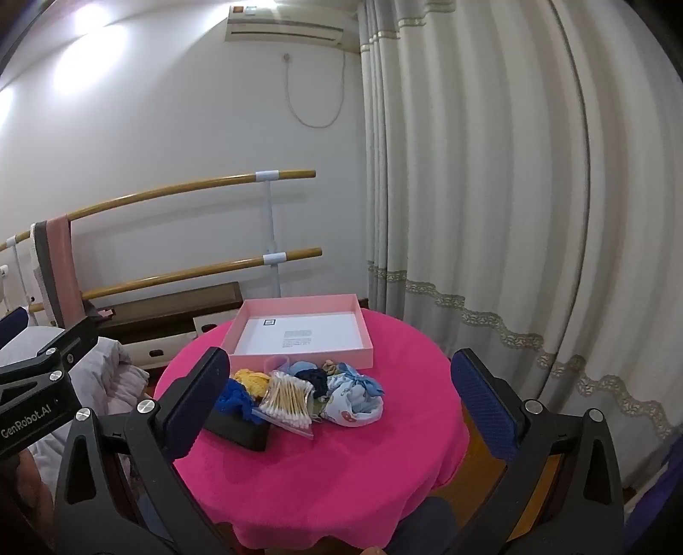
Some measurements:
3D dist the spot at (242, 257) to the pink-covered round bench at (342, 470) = 165.0 centimetres.
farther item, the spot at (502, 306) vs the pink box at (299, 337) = The spot at (502, 306).
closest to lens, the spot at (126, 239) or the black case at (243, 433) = The black case at (243, 433).
